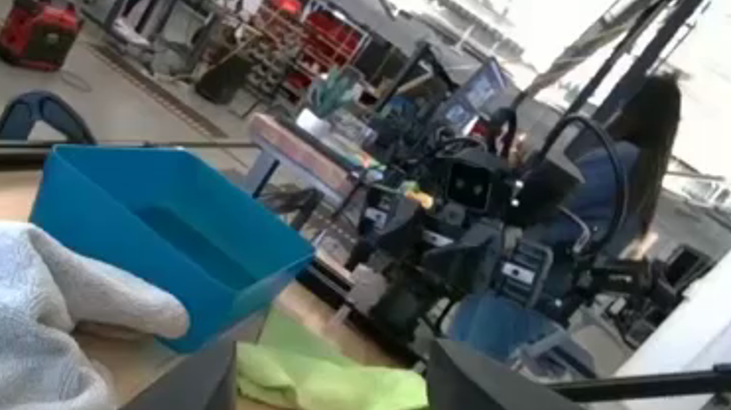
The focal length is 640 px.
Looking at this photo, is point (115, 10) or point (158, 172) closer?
point (158, 172)

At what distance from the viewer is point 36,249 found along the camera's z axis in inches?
13.49

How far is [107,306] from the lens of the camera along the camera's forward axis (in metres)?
0.368

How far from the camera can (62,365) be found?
0.311 meters

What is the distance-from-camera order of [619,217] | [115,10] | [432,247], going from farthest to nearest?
[115,10], [432,247], [619,217]

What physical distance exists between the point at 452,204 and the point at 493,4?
4.277 meters

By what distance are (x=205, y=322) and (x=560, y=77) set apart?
164.49 inches

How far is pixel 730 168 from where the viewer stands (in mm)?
4478

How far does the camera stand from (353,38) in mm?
4757

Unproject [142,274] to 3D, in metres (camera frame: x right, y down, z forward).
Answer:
(-0.163, 0.051, 0.448)

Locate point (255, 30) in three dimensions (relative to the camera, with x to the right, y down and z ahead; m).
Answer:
(-0.820, -1.267, 4.719)

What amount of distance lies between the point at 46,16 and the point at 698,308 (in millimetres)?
4170

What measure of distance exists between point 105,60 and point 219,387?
16.655 ft

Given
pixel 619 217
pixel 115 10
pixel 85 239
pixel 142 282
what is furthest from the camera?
pixel 115 10

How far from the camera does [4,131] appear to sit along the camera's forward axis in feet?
2.078

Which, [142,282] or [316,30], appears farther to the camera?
[316,30]

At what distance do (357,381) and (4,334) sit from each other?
0.336 m

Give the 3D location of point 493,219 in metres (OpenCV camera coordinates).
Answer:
(0.121, 0.016, 0.641)

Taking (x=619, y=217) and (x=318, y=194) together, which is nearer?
(x=619, y=217)

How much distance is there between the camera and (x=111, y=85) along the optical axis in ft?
14.054

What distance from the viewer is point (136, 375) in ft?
1.289

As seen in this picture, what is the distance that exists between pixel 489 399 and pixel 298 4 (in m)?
4.888

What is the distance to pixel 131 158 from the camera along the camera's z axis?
579mm
